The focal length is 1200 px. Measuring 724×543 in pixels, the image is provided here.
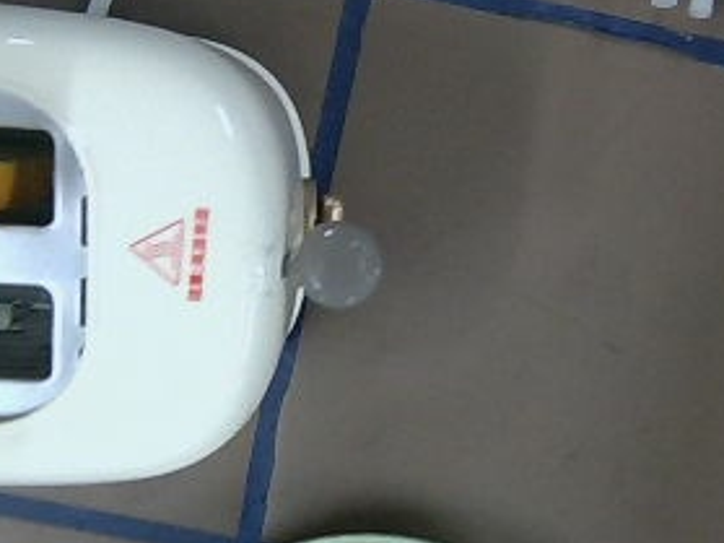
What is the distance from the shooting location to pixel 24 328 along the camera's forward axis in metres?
0.36

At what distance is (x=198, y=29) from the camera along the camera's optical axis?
0.47 metres

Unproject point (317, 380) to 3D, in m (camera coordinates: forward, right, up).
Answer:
(0.484, -0.018, -0.044)

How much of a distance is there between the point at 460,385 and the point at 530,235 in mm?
67

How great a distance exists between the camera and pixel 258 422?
1.594 ft

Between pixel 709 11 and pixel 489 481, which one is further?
pixel 489 481

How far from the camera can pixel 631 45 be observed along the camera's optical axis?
0.47 meters

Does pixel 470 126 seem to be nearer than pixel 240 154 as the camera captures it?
No

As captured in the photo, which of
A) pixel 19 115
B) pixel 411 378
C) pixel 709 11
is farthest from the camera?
pixel 411 378

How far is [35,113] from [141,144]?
0.03 meters

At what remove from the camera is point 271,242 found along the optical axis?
319mm

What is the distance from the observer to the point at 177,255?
12.38 inches

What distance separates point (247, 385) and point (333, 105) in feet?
0.57

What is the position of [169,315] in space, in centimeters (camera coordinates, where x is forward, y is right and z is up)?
(31.7, -5.0, -1.2)

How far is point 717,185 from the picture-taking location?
0.48 metres

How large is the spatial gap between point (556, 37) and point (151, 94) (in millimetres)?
210

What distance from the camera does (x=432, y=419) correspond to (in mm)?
487

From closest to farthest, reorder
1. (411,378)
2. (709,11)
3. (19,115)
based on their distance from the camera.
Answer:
1. (19,115)
2. (709,11)
3. (411,378)

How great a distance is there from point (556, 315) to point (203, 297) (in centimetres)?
20.5

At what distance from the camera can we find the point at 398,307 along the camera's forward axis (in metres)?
0.48

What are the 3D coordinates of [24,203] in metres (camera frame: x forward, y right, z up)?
(0.326, -0.090, 0.018)

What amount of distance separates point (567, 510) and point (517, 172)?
0.463 ft
